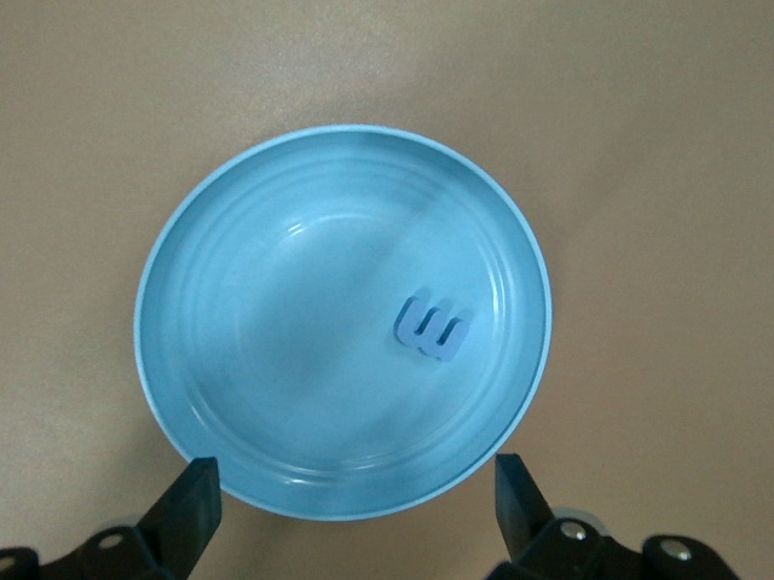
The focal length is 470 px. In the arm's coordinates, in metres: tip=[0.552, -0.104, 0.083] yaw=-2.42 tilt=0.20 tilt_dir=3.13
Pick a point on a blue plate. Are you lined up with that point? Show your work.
Blue plate: pixel (218, 265)
Spot straight below the gripper: (343, 367)
Error right in the picture ≈ -0.057 m
Error up in the picture ≈ 0.057 m
Picture right, in the arm's axes = (cos(yaw), sin(yaw)) = (cos(-2.42), sin(-2.42)) = (-0.751, -0.661)
Picture up, in the arm's axes = (-sin(yaw), cos(yaw)) = (0.661, -0.751)
Move = error right · picture right + error up · picture up = -0.057 · (-0.751, -0.661) + 0.057 · (0.661, -0.751) = (0.080, -0.005) m
Target = tip + move = (0.552, -0.104) + (0.080, -0.005) = (0.632, -0.109) m
Distance to move = √(0.080² + (-0.005)²) = 0.080 m
Lined up (within 0.02 m)? 0.080 ≥ 0.02, so no
